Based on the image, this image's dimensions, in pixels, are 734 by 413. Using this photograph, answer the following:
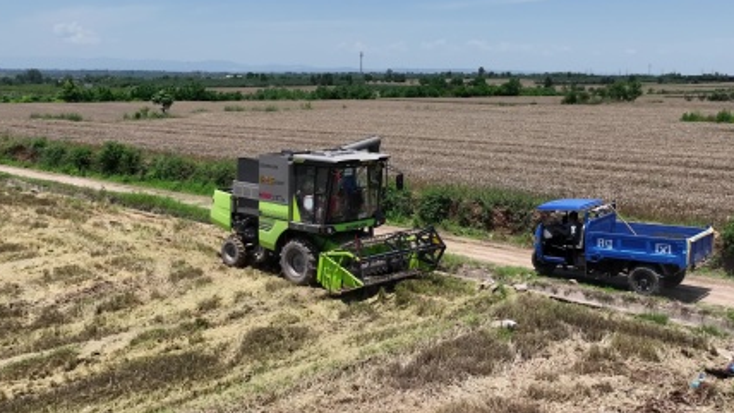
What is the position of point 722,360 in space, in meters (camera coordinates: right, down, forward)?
(5.45, 2.36, 12.42)

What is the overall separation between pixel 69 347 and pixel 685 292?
1177cm

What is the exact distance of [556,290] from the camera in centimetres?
1635

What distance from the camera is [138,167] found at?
33.9m

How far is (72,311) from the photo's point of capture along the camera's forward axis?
14436 mm

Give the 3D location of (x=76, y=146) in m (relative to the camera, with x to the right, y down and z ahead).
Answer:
(-14.11, -2.91, 38.15)

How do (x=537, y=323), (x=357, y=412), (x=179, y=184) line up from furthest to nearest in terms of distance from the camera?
(x=179, y=184) > (x=537, y=323) > (x=357, y=412)

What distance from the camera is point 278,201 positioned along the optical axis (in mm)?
16262

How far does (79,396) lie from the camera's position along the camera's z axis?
10454 mm

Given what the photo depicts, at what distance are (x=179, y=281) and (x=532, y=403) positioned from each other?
28.4ft

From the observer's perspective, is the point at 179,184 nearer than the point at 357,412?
No

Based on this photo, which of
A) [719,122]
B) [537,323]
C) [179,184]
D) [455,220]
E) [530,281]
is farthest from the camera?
[719,122]

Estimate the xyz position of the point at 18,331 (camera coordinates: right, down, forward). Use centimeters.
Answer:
(-586, 210, 1320)

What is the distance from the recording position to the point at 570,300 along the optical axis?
1588 centimetres

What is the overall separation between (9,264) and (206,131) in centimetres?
3821

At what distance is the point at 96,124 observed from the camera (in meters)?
62.3

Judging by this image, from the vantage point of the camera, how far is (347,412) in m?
10.2

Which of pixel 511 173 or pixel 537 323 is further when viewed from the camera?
pixel 511 173

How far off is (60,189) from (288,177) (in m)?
17.4

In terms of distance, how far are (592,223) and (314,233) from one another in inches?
232

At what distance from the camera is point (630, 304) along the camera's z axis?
50.6 feet

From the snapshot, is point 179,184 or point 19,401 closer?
point 19,401

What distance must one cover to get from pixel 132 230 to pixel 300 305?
887cm
